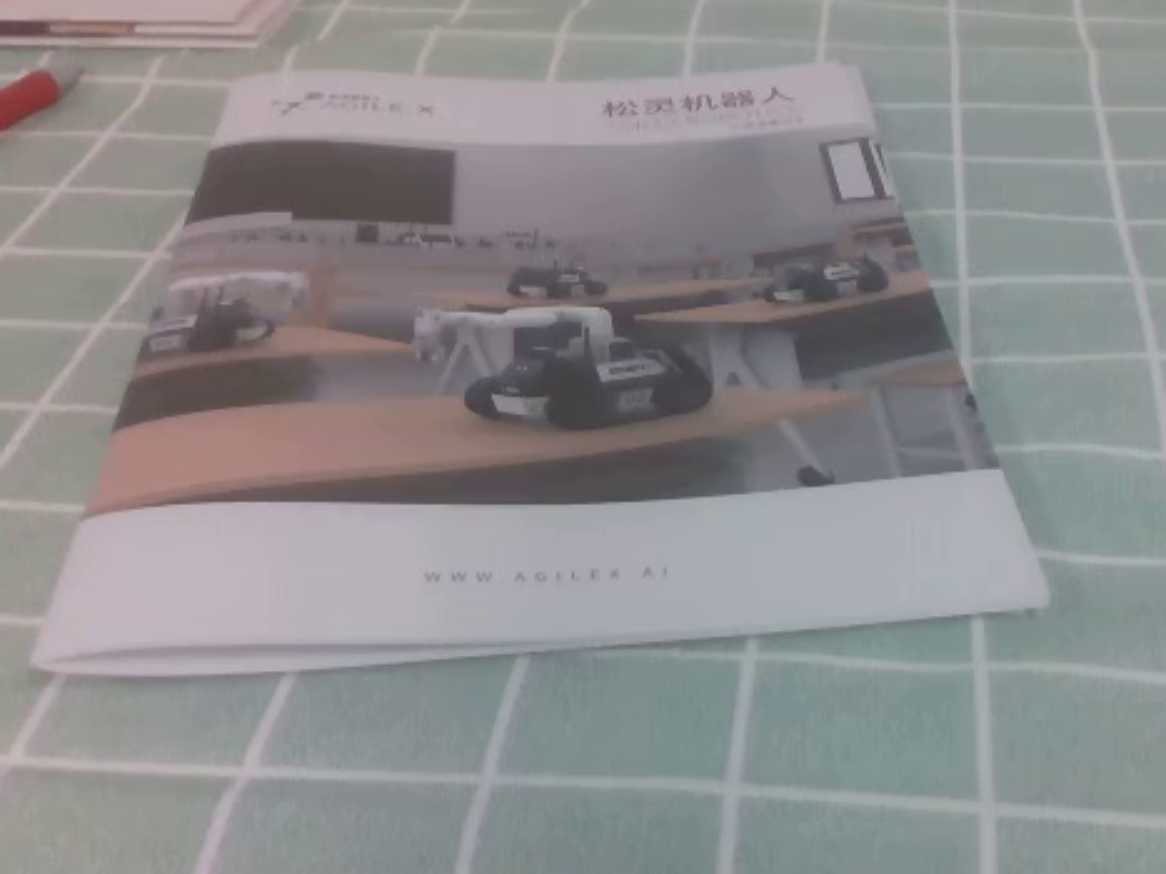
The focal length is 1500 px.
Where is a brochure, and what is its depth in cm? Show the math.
Pixel: (515, 368)
Edges: (128, 382), (943, 324)
Size in pixels = sqrt((943 - 128)**2 + (382 - 324)**2) = 817 px
Real size ~ 21.3 cm
Depth = focal length * real size / size in pixels = 1500 * 21.3 / 817 = 39.1 cm
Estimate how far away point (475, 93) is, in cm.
52.2
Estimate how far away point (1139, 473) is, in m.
0.362
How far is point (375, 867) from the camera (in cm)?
27.8
